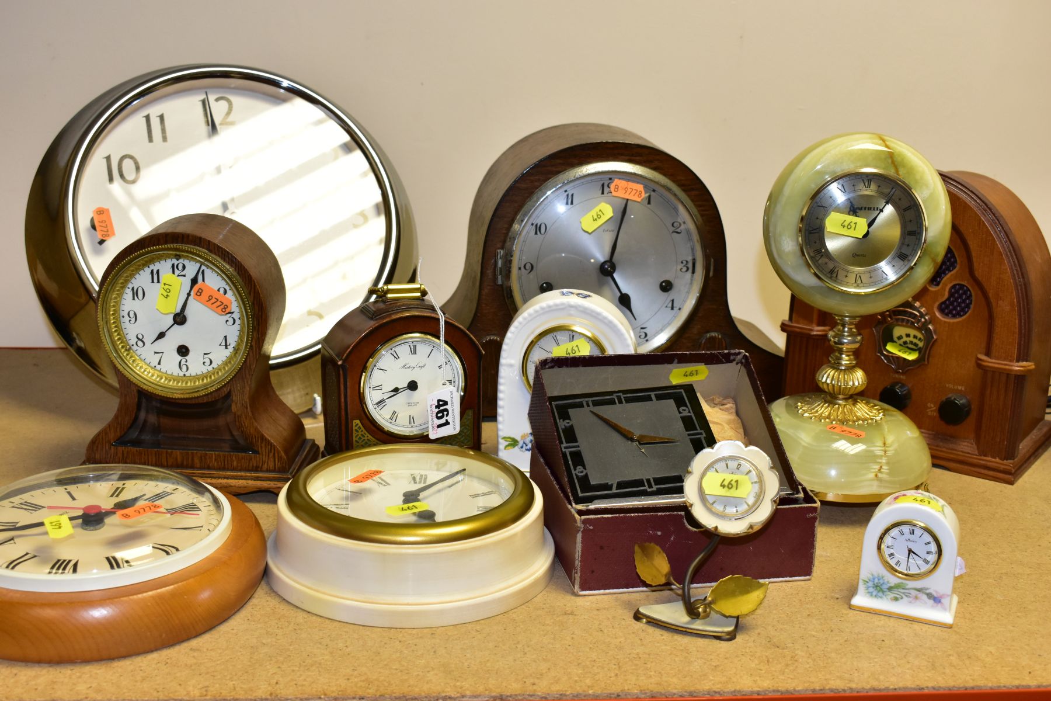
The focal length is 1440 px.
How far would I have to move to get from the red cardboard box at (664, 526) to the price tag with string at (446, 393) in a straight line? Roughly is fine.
19 cm
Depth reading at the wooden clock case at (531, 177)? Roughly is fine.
101 cm
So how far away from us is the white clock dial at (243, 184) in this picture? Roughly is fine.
108 cm
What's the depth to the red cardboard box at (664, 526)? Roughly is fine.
84 cm
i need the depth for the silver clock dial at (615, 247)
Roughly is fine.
103 cm
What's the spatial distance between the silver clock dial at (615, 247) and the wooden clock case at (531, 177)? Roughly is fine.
8 cm
